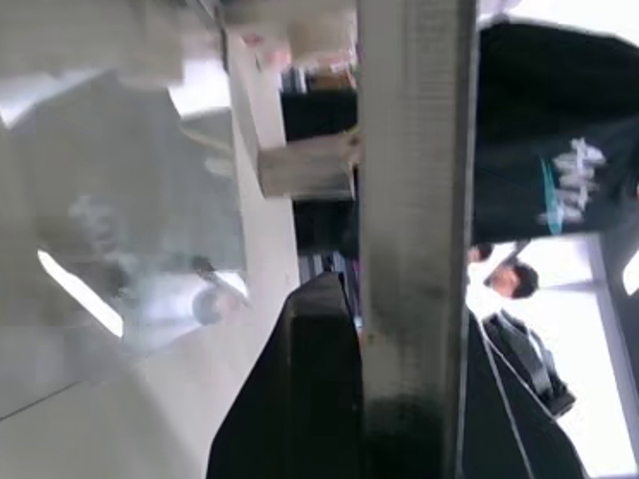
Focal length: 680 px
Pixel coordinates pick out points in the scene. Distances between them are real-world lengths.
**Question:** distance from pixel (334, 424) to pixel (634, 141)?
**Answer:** 994 mm

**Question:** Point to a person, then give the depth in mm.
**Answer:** (567, 160), 943 mm

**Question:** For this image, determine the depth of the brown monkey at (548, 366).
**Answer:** I can't spot any brown monkey.

